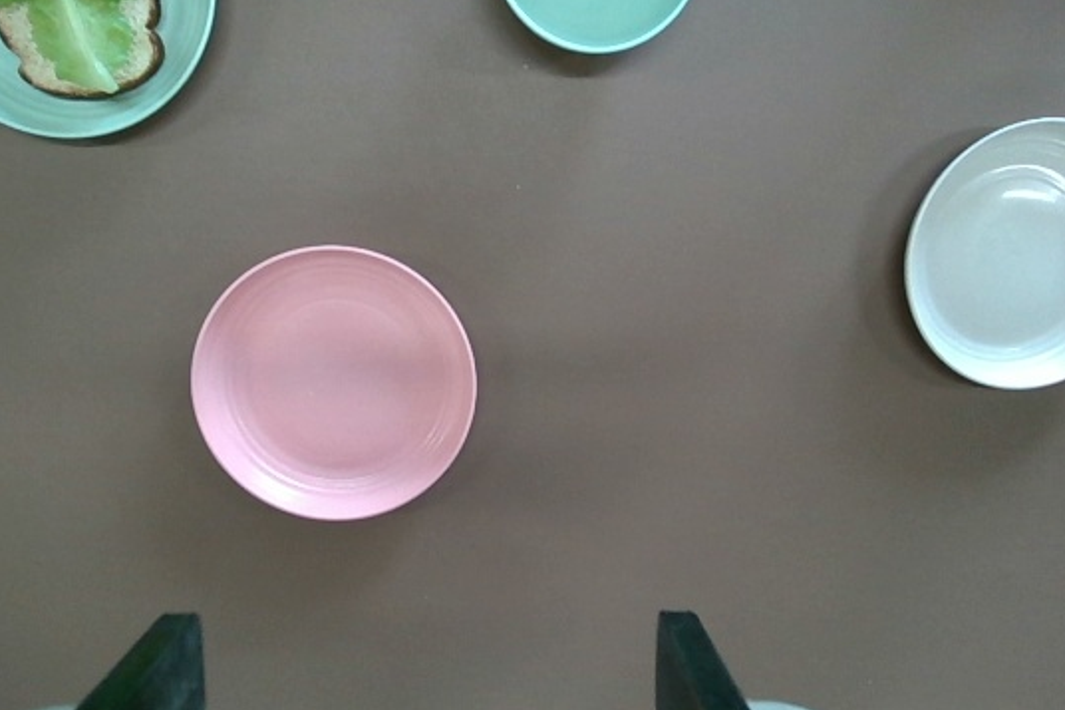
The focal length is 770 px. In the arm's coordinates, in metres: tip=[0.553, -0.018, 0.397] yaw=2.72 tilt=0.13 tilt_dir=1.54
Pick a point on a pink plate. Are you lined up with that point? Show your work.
Pink plate: pixel (334, 378)
Going straight down, the gripper lands at: (438, 313)
Offset right in the picture ≈ -0.077 m
Offset up in the picture ≈ -0.050 m
Picture right, in the arm's axes = (cos(yaw), sin(yaw)) = (cos(2.72), sin(2.72)) = (-0.912, 0.409)
Picture up, in the arm's axes = (-sin(yaw), cos(yaw)) = (-0.409, -0.912)
Move = offset right × picture right + offset up × picture up = -0.077 × (-0.912, 0.409) + (-0.050) × (-0.409, -0.912) = (0.091, 0.014) m
Target = tip + move = (0.553, -0.018) + (0.091, 0.014) = (0.644, -0.004) m
Distance to move = √(0.091² + 0.014²) = 0.092 m
Lined up (within 0.02 m)? 0.092 ≥ 0.02, so no
